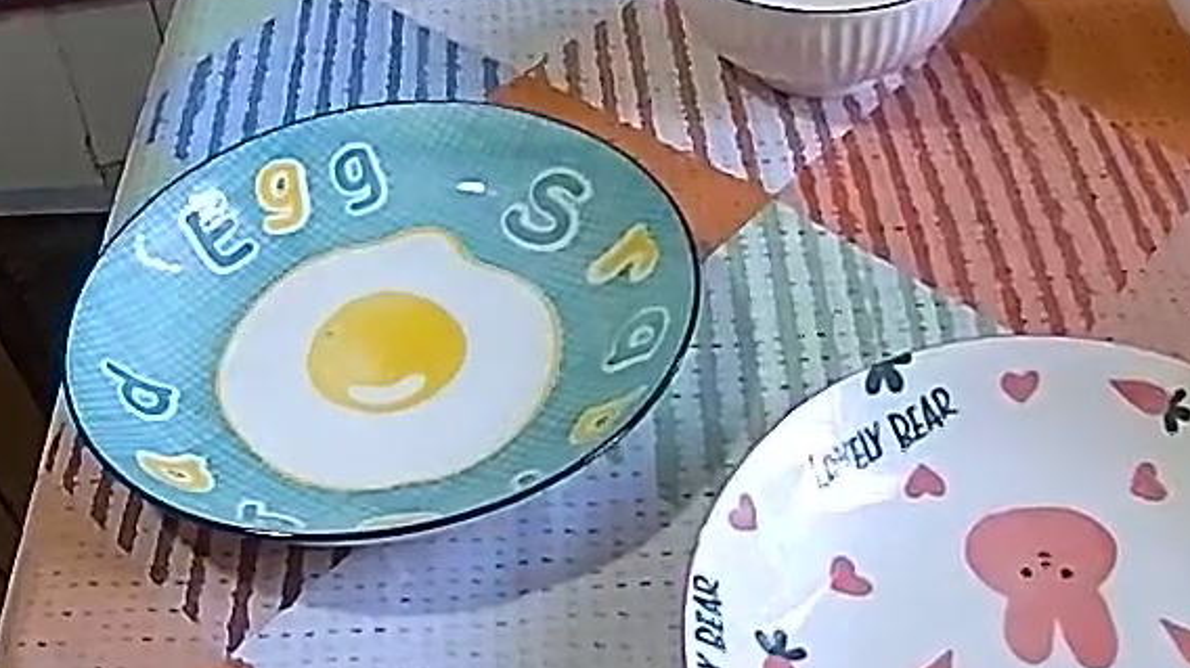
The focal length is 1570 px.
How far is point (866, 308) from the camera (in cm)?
49.0
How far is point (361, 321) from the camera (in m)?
0.503
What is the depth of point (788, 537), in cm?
41.0
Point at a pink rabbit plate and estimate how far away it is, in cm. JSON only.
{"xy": [985, 572], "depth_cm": 40.8}
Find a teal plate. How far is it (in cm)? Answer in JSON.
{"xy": [392, 317], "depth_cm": 50.3}
